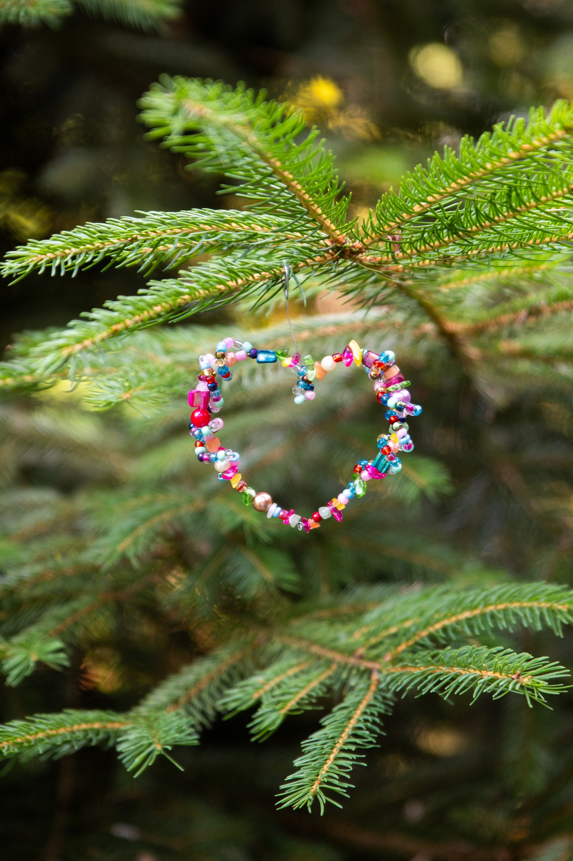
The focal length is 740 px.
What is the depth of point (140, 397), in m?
0.330
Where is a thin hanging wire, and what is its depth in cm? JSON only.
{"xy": [287, 302], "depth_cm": 28.8}
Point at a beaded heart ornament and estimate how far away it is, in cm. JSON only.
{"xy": [302, 393], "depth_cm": 32.5}
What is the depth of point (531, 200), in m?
0.253
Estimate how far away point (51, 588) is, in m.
0.430
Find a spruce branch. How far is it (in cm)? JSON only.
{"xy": [248, 147], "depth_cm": 23.9}
